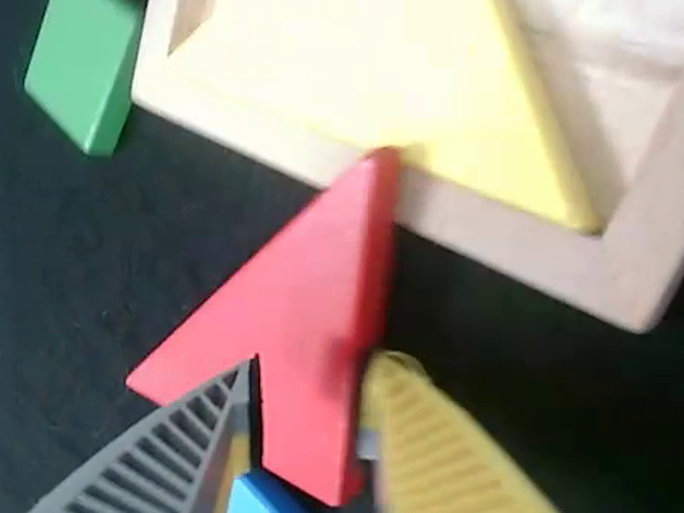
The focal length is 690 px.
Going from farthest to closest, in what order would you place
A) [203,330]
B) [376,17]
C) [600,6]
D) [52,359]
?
1. [52,359]
2. [203,330]
3. [376,17]
4. [600,6]

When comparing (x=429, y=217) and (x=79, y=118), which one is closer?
(x=429, y=217)

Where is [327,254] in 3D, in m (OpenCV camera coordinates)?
(-0.003, 0.000, 0.127)

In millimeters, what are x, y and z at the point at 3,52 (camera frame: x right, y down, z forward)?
(-101, -61, 201)

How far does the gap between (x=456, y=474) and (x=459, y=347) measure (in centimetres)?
2.9

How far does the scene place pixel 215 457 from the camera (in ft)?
0.332

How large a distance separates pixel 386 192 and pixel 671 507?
0.214 ft

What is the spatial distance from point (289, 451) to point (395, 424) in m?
0.039

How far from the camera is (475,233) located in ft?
0.382

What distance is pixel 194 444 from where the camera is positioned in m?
0.104

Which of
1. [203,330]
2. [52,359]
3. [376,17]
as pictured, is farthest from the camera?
[52,359]

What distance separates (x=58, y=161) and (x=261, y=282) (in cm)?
8.7

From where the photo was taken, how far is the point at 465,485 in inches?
3.71

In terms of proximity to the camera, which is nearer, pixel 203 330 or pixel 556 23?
pixel 556 23

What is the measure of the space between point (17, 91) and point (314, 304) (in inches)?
5.01

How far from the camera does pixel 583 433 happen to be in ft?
0.361

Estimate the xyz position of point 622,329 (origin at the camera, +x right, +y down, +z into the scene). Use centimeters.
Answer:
(4.1, 1.1, 10.5)

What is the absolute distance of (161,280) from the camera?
0.164 meters

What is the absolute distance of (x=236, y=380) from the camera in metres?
0.119

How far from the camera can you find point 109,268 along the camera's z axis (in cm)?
17.6

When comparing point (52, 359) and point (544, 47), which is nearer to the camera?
point (544, 47)

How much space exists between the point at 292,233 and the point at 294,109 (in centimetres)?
2.5

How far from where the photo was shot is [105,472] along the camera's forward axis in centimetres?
9.4
